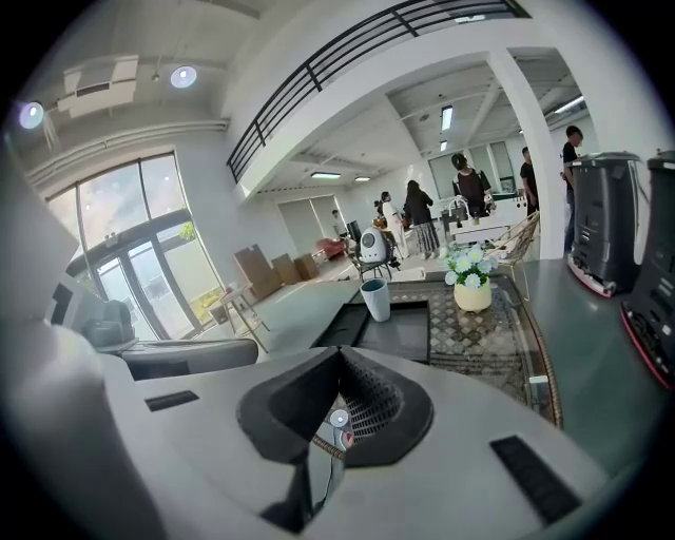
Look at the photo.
How much distance lies between pixel <317, 265> and pixel <203, 288>, point to point?
[A] 331 cm [B] 505 cm
A
How much distance lies between pixel <284, 194> and pixel <452, 366>, point to point?
[A] 281 cm [B] 520 cm
B
How much distance lies between pixel <310, 244> and pixel <245, 201>, point to point?
[A] 130 cm [B] 237 cm
B
